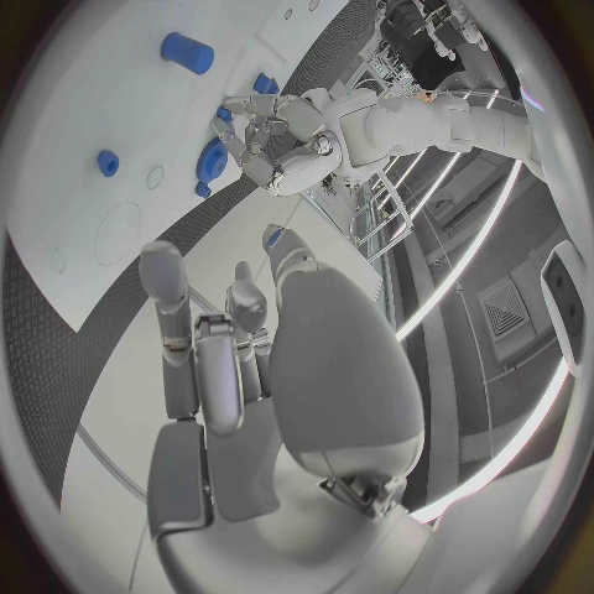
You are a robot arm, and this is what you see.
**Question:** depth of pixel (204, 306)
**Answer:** That's 33 inches.

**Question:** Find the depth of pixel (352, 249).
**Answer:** That's 42 inches.

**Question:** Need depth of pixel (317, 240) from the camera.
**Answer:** It's roughly 39 inches from the lens.

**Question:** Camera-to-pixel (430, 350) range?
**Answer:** Somewhere near 52 inches.

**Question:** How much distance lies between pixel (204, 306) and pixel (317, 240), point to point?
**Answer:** I'd say 29 inches.

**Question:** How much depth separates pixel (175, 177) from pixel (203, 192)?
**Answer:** Just about 3 inches.

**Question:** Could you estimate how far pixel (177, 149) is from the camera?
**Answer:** Roughly 5 inches from the viewpoint.

